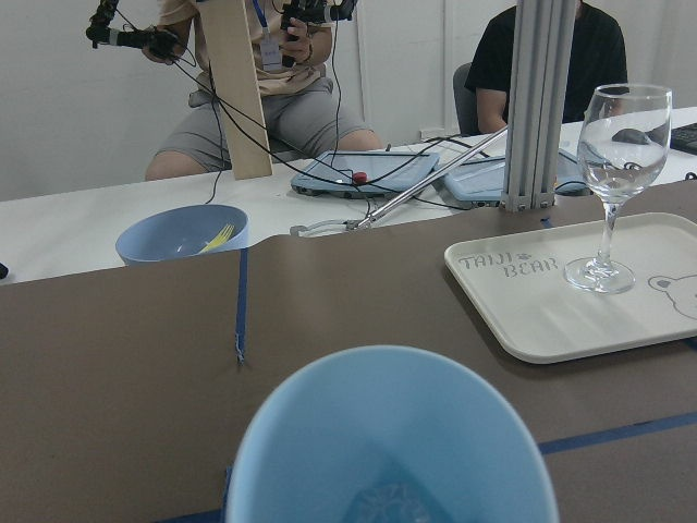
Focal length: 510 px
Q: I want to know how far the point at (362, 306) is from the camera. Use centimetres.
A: 53.8 centimetres
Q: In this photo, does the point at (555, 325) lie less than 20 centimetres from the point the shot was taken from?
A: no
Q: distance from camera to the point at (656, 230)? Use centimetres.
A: 62.0 centimetres
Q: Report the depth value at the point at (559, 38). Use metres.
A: 0.588 metres
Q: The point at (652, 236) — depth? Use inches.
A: 23.8 inches
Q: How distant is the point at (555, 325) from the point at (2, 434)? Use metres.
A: 0.498 metres
